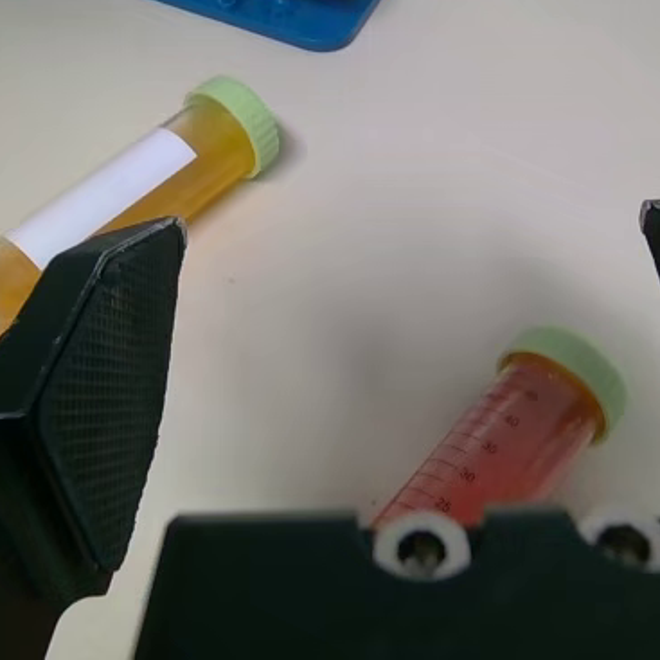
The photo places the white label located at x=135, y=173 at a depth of 21.1 cm.
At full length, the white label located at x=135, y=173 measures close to 5.7 cm.
